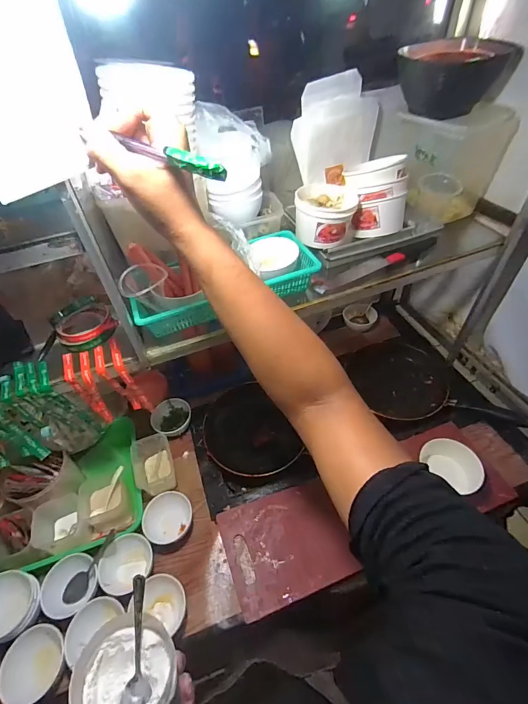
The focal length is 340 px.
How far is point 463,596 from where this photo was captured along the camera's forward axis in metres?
0.207

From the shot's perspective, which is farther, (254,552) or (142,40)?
(142,40)

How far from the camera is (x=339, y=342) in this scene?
994 mm

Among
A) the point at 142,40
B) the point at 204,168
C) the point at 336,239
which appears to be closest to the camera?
the point at 204,168

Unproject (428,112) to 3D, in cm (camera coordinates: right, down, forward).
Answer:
(28.3, -41.2, 60.2)

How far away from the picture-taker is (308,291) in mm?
599

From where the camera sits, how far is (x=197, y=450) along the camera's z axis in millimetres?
761

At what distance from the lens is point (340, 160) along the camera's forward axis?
683 millimetres

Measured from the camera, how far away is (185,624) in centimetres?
54.9

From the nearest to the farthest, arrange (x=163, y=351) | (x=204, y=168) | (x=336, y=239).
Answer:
(x=204, y=168), (x=163, y=351), (x=336, y=239)

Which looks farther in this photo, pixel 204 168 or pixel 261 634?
pixel 261 634

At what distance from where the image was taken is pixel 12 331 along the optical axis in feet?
1.630

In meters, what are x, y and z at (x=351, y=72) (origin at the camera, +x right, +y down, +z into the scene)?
(0.153, -0.487, 0.607)

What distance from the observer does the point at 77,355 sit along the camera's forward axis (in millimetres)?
516

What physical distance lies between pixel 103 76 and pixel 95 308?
31.8 cm

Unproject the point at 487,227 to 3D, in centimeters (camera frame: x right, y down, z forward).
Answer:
(44.0, -24.5, 68.8)

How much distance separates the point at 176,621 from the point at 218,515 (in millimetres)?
175

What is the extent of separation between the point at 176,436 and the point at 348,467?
552 mm

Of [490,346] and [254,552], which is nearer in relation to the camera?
[254,552]

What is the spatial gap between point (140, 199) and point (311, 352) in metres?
0.227

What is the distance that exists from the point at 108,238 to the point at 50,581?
0.589 m

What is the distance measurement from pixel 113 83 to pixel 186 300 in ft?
0.960

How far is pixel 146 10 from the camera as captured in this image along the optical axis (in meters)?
0.710
